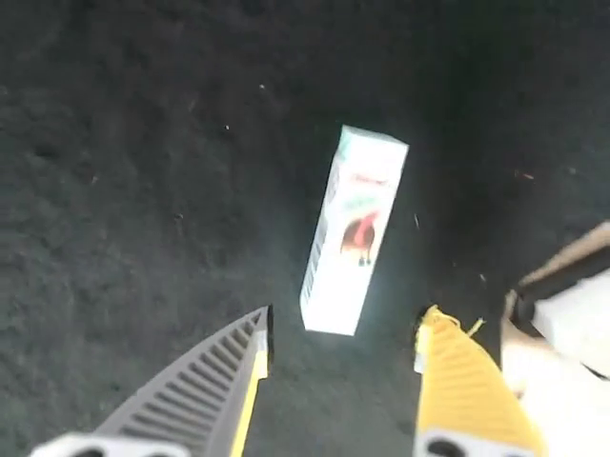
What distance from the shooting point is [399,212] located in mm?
141

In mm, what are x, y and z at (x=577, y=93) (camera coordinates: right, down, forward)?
(82, -38, 126)

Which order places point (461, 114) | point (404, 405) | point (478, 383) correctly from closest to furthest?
point (478, 383), point (461, 114), point (404, 405)

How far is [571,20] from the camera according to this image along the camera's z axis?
11.8cm

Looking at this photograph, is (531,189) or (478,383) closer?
(478,383)

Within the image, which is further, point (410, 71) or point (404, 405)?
point (404, 405)

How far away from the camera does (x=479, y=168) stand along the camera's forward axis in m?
0.135

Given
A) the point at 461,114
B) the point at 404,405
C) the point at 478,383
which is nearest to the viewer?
the point at 478,383

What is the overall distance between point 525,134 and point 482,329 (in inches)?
2.86

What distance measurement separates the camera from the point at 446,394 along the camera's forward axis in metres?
0.090

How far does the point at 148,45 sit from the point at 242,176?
0.045 metres

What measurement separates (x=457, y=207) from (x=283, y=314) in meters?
0.070

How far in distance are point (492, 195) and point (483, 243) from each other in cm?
1.7

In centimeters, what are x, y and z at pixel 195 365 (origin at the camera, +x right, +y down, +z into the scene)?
(-2.3, 3.2, 10.0)

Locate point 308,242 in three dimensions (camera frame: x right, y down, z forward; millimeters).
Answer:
(5, 6, 145)

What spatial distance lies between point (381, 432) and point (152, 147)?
0.146 m

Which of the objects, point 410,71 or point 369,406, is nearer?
point 410,71

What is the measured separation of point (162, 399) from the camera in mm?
90

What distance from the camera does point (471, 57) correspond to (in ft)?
0.399

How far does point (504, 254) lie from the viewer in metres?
0.148

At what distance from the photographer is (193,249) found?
0.145 m

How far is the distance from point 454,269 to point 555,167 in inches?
1.77

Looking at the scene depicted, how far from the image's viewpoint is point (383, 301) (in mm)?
155
